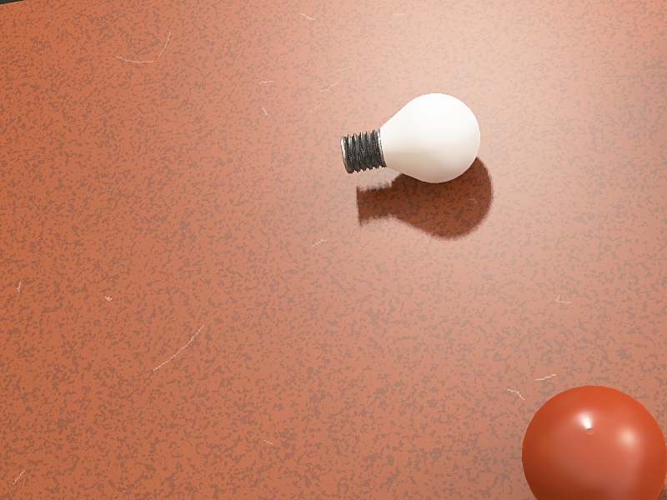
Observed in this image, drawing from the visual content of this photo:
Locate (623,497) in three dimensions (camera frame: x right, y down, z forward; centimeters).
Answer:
(7.7, 6.6, 30.9)

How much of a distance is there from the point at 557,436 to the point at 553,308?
69 mm

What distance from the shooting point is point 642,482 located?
31.0 centimetres

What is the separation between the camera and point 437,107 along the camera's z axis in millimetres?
387

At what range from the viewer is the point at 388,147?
1.293 feet

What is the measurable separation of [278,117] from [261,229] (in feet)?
0.160

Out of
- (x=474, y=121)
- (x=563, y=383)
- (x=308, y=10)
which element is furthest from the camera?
(x=308, y=10)

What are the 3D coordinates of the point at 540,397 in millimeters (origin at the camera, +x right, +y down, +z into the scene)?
(64, 45, 361)

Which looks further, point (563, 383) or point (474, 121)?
point (474, 121)

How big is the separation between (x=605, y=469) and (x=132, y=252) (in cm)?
19.5

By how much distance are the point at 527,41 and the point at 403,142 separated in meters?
0.075

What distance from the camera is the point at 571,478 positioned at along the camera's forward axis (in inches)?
12.20

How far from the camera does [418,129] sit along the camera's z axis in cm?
38.6

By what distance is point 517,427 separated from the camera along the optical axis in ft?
1.173

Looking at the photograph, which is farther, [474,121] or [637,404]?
[474,121]

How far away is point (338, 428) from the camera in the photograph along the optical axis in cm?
37.1

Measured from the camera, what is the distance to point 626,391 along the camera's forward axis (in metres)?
0.355

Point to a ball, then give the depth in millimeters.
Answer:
(594, 447), 308 millimeters
